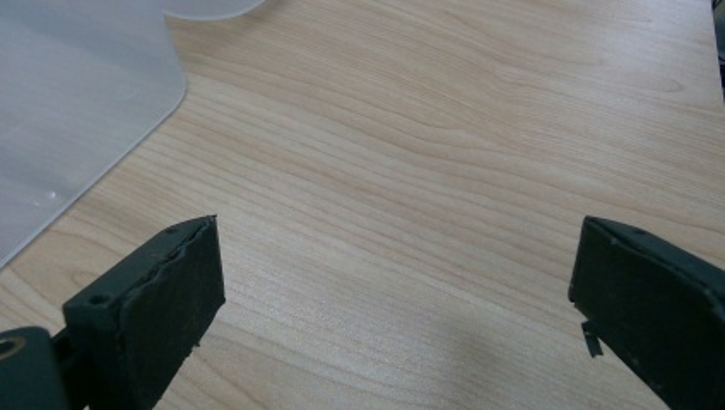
How far is pixel (236, 142) from where the picture was taken? Answer: 16 cm
What is the direct line distance between pixel (108, 263) and pixel (236, 142)? Answer: 7 cm
Checking: how far is pixel (108, 263) from my camera right now? Answer: 13 cm
How much distance separates the camera from pixel (47, 111)? Answer: 17 cm
What's the front-to-back distance from pixel (688, 325) to pixel (430, 284), relative to the camera? Answer: 7 cm
Give the depth of pixel (135, 176) relative to the camera. Answer: 15 cm
